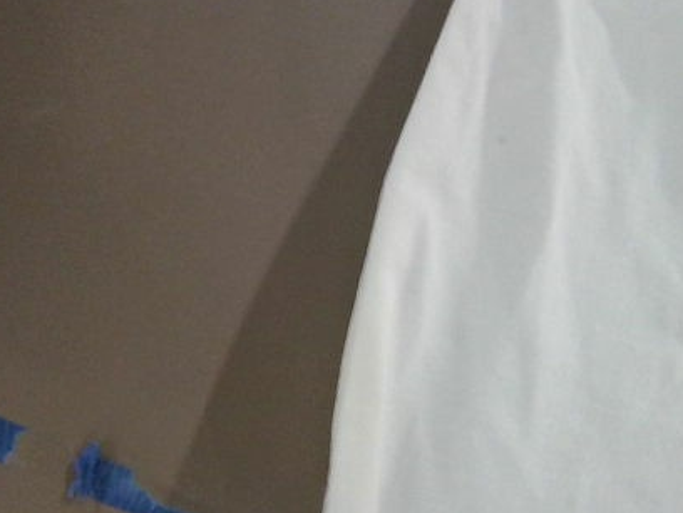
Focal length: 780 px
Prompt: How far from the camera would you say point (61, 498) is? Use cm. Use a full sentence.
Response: Point (61, 498) has a depth from the camera of 18.4 cm.

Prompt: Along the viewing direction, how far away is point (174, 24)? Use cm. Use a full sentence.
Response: Point (174, 24) has a depth from the camera of 19.1 cm.

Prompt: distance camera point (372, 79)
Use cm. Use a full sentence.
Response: The camera sees point (372, 79) at a depth of 19.7 cm.

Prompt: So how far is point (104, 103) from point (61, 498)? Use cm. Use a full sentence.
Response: The 3D distance between point (104, 103) and point (61, 498) comes to 9.7 cm.

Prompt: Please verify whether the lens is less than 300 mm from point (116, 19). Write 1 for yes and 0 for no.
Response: 1

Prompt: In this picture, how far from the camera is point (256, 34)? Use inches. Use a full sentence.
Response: From where the picture was taken, point (256, 34) is about 7.6 in away.

